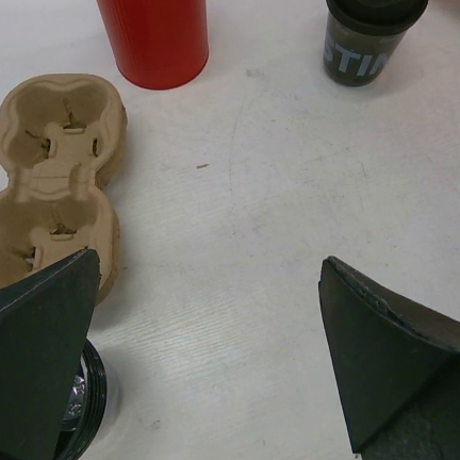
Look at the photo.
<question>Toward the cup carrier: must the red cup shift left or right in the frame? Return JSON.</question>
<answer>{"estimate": "left"}</answer>
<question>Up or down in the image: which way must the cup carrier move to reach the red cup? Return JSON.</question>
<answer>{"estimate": "up"}</answer>
